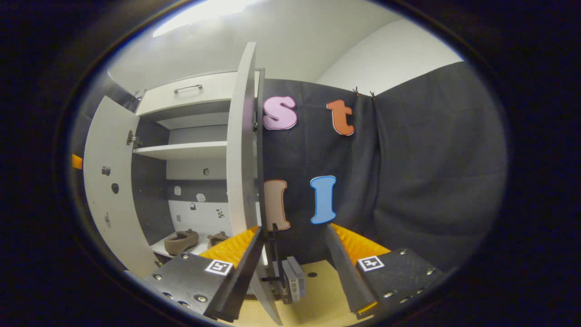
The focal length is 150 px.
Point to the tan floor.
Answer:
(317, 295)

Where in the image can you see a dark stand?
(279, 279)

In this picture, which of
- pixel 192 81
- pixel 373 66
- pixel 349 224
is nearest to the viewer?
pixel 192 81

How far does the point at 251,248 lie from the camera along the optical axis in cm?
9.8

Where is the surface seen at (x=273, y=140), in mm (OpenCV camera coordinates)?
(-83, -145, 698)

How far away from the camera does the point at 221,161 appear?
0.610 metres

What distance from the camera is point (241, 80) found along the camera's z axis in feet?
0.415

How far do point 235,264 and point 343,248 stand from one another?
0.081 metres

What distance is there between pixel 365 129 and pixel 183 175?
101.9 cm

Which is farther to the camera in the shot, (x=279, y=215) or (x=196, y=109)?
(x=279, y=215)

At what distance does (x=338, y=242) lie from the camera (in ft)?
0.338

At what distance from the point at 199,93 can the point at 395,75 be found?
1338 millimetres

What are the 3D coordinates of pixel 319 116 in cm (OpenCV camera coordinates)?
(16.0, -31.6, 75.6)

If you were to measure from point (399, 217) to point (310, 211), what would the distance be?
50.5 centimetres

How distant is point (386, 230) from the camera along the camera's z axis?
642 mm

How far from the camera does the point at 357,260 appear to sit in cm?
7.3

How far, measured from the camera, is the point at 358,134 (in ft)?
2.485

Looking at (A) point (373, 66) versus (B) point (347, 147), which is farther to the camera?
(A) point (373, 66)

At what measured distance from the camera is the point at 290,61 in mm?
1542
